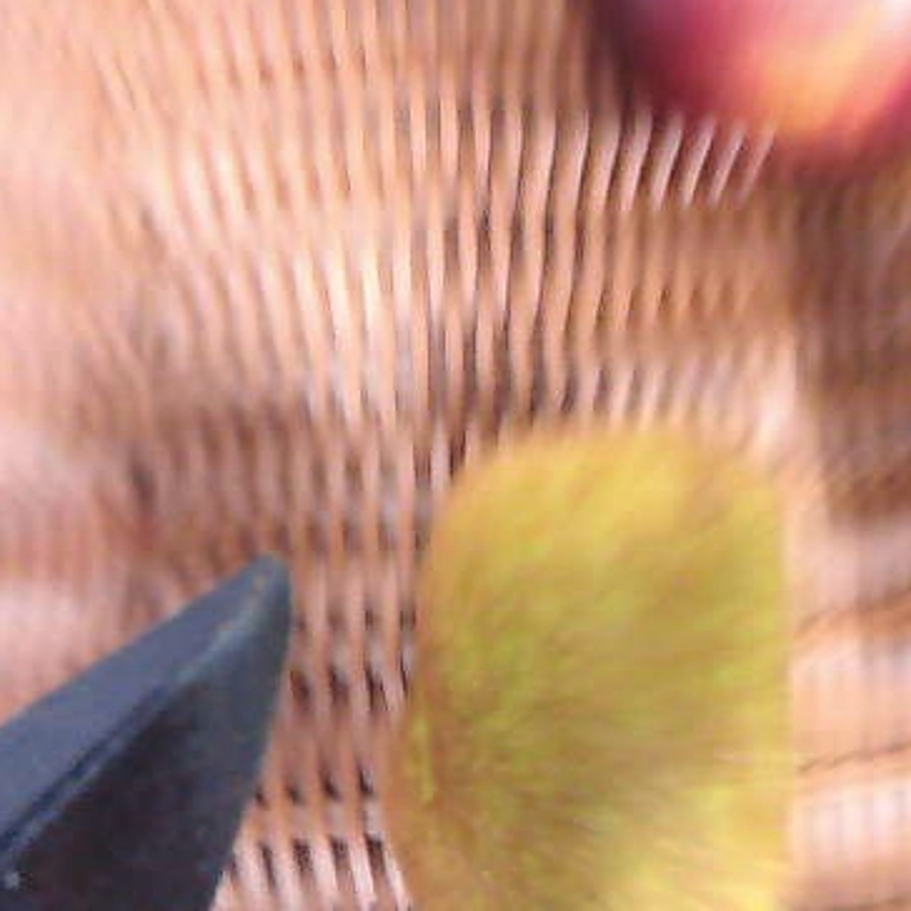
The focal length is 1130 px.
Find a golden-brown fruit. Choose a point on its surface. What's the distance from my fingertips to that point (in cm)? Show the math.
Where the fingertips would meet: pixel (621, 584), depth: about 12.3 cm
Golden-brown fruit: pixel (599, 671), depth: about 13.5 cm
Forward = object depth - fingertip depth = 13.5 - 12.3 = 1.2 cm
Right of the fingertips: about -0.3 cm
Down from the fingertips: about 1.3 cm
Total distance = sqrt(forward^2 + right^2 + down^2) = sqrt(1.2^2 + (-0.3)^2 + 1.3^2) = 1.8 cm
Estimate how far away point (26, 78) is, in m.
0.172
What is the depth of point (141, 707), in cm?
9.1
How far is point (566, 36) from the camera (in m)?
0.202
